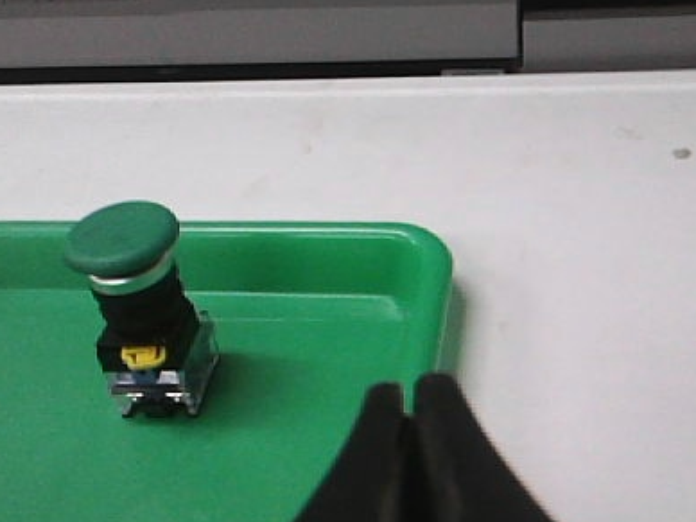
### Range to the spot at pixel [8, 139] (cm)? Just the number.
54.4

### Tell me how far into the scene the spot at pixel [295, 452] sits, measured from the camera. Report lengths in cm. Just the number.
31.8

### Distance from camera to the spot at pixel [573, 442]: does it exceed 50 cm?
No.

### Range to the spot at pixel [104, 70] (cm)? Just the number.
59.0

